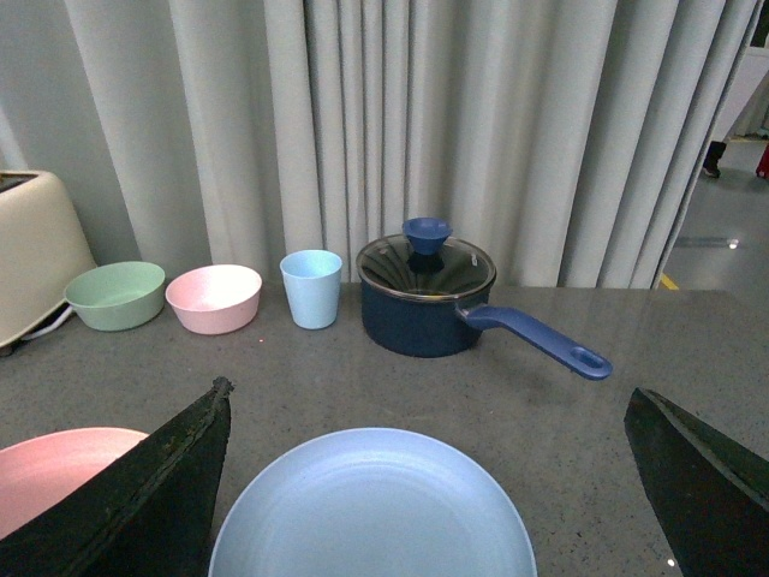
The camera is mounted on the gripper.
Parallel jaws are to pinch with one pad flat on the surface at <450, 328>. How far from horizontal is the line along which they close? 8°
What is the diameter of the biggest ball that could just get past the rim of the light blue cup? 3.1 in
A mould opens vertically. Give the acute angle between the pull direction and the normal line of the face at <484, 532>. 22°
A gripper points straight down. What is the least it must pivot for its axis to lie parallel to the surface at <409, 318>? 7°
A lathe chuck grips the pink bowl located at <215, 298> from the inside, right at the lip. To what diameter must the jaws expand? 4.1 in
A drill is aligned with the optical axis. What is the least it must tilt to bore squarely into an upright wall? 28°
